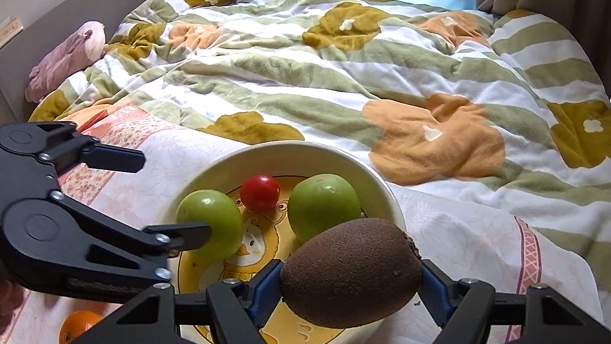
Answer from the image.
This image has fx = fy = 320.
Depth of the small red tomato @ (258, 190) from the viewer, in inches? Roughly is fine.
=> Around 10 in.
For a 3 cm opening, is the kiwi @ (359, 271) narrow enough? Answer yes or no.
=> No.
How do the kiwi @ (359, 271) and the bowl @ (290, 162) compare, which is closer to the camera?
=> The kiwi.
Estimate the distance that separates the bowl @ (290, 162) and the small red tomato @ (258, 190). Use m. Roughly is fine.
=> Around 0.04 m.
